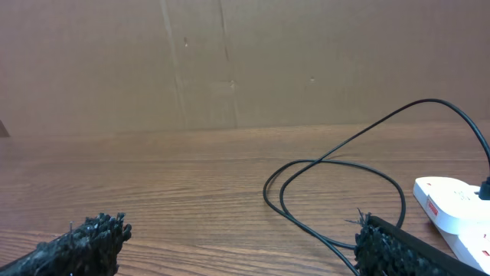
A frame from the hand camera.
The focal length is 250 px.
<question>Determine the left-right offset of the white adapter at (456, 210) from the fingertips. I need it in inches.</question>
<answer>That's 8.6 in to the right.</answer>
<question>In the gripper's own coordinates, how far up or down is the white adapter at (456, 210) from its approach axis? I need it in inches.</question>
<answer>The gripper should go 4.0 in down.</answer>
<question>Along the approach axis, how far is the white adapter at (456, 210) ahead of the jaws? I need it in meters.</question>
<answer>It's 0.128 m.</answer>
